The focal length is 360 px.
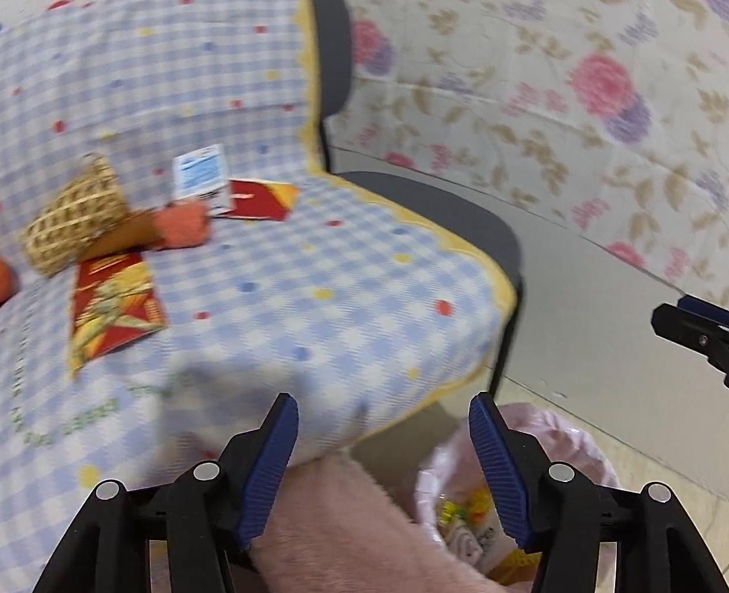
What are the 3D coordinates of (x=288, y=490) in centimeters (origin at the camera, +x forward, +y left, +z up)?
(23.2, 5.7, -14.1)

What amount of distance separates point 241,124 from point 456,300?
383 millimetres

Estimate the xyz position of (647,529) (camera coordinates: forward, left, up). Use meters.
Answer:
(0.044, -0.057, -0.047)

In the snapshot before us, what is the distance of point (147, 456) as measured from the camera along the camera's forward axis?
6.18 inches

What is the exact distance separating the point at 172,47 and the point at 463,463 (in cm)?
67.6

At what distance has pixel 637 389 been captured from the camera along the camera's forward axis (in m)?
0.578

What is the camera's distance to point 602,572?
23.5 cm

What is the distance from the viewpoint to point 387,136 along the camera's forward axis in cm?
72.9

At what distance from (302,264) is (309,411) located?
0.144 metres

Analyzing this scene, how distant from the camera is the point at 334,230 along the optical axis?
14.87 inches

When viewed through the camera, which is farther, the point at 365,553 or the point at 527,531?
the point at 365,553

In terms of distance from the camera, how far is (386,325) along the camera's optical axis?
26.4 cm

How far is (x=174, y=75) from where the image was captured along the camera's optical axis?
352mm

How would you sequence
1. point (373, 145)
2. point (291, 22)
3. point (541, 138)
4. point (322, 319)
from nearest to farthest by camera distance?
point (322, 319), point (291, 22), point (541, 138), point (373, 145)

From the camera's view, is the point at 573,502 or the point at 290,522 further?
the point at 290,522

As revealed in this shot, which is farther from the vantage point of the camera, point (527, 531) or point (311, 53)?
point (311, 53)

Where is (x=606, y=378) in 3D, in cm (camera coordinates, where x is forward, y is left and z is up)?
(62.5, -51.5, -17.2)

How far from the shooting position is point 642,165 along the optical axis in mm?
421

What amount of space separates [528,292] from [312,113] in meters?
0.531

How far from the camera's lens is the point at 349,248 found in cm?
34.5

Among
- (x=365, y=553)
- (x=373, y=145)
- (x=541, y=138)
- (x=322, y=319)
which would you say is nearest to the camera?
(x=365, y=553)

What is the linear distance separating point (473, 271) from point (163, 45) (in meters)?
0.473

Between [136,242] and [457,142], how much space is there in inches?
22.72
